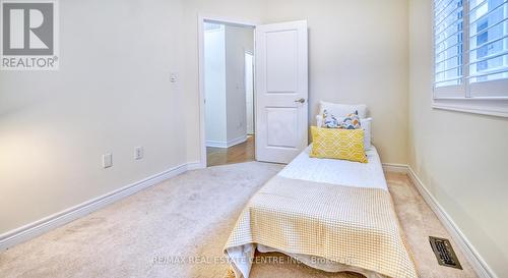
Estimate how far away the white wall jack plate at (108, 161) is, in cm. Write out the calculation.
Opposite edges: (107, 153), (107, 168)
Actual size ≈ 13.0 cm
Apparent size = 168 − 153 = 15 px
Focal length ≈ 270 px
Depth = focal length × actual size ÷ apparent size = 270 × 13.0 ÷ 15 = 234.0 cm
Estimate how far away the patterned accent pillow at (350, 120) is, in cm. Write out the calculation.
Opposite edges: (339, 124), (360, 124)
Actual size ≈ 21.0 cm
Apparent size = 360 − 339 = 21 px
Depth = focal length × actual size ÷ apparent size = 270 × 21.0 ÷ 21 = 270.0 cm
